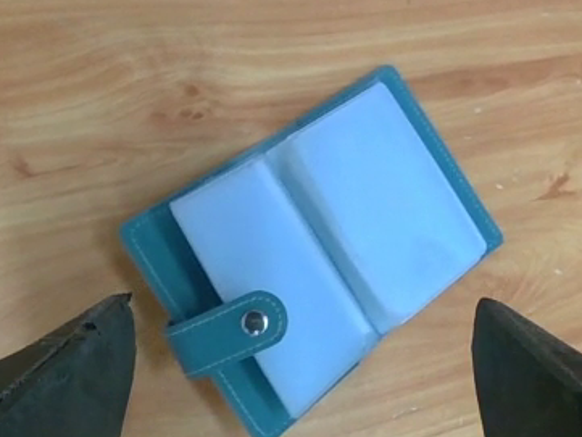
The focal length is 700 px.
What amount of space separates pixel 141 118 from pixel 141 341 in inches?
3.68

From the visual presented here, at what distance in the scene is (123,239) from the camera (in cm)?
27.7

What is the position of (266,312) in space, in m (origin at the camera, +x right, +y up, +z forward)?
(-0.009, -0.034, 0.256)

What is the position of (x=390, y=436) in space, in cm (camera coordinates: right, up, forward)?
(4.5, -9.8, 31.2)

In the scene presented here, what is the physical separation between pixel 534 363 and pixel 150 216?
19.5 cm

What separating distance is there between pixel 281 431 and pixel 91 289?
95mm

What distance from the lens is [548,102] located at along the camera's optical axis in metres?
0.368

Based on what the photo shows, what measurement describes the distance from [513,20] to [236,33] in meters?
0.153

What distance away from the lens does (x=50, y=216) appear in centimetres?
28.2

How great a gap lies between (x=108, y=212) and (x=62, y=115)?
44mm

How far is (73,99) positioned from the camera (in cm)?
29.1

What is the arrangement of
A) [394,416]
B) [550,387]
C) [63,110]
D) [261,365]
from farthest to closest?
[394,416], [63,110], [261,365], [550,387]

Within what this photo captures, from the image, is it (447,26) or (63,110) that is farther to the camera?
(447,26)

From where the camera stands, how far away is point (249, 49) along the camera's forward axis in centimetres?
31.9

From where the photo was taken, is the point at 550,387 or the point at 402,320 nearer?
the point at 550,387

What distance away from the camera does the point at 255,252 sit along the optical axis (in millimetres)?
285

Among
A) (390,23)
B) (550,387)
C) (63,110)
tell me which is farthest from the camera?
(390,23)

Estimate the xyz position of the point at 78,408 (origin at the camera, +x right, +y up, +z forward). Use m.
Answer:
(-0.034, -0.030, 0.111)

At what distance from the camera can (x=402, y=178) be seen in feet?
1.048

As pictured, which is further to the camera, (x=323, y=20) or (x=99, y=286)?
(x=323, y=20)

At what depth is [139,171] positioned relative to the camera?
0.296 meters

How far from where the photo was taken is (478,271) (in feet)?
1.113

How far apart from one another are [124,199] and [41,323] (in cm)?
6.0
